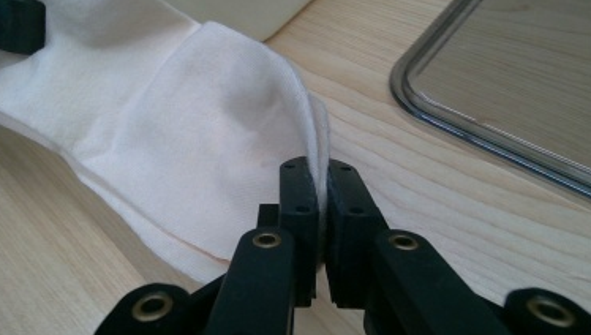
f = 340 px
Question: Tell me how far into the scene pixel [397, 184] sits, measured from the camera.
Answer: around 0.152 m

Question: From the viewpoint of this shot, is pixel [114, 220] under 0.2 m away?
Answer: yes

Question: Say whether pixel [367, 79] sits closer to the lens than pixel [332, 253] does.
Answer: no

